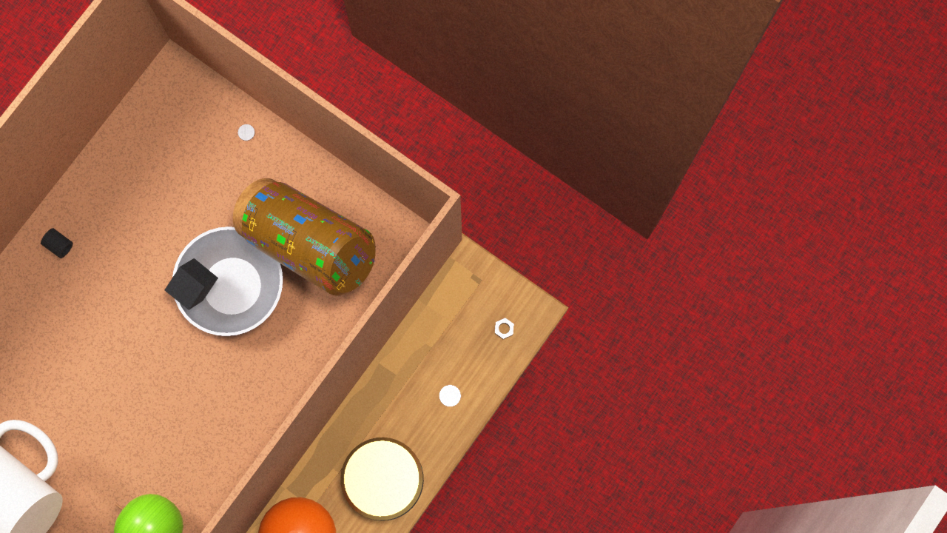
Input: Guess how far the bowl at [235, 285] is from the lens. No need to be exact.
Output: Around 1.7 meters.
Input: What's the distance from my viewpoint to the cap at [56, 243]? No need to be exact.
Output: About 1.7 meters.
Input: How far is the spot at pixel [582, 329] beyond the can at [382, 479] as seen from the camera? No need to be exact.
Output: Just about 0.8 meters.
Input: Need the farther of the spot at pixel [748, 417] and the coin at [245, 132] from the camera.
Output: That's the spot at pixel [748, 417].
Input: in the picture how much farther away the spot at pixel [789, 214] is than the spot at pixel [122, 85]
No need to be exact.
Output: The spot at pixel [789, 214] is farther by 0.7 meters.
